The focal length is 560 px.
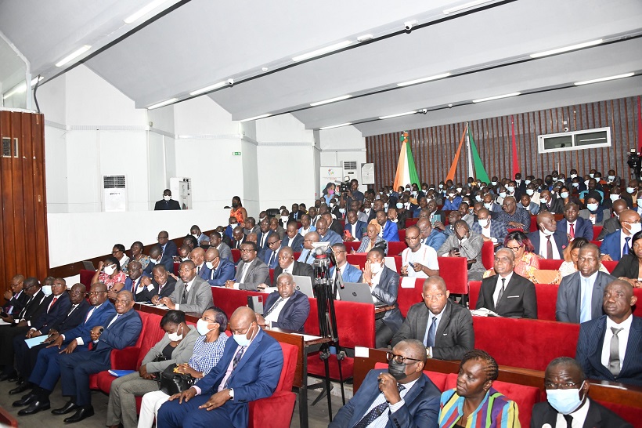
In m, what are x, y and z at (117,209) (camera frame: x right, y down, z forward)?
(-4.86, -0.10, 13.32)

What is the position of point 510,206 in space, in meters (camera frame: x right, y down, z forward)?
(3.00, -0.12, 8.80)

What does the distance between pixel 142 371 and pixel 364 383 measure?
7.24 feet

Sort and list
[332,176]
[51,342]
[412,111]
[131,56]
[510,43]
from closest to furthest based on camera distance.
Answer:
1. [51,342]
2. [510,43]
3. [131,56]
4. [412,111]
5. [332,176]

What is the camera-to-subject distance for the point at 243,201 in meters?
15.1

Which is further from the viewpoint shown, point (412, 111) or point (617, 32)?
point (412, 111)

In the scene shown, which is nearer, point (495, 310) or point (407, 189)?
point (495, 310)

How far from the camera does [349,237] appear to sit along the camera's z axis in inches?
367

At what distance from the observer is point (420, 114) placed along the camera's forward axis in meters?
17.5

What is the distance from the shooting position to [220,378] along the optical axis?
160 inches

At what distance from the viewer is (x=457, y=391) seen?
9.43 feet

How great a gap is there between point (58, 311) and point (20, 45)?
5926 mm

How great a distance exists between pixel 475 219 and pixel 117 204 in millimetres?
8410

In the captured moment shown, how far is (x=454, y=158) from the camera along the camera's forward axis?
17828mm

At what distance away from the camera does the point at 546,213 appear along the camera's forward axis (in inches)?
254

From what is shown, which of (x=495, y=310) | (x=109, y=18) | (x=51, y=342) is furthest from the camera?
(x=109, y=18)

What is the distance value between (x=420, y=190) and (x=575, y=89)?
5017 millimetres

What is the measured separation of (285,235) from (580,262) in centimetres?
676

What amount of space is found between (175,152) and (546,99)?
10.4 meters

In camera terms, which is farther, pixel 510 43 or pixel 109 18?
pixel 510 43

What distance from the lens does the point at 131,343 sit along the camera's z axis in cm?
526

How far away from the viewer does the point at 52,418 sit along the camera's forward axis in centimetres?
512

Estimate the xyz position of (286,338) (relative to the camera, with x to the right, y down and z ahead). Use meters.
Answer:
(-0.27, 0.95, 4.26)
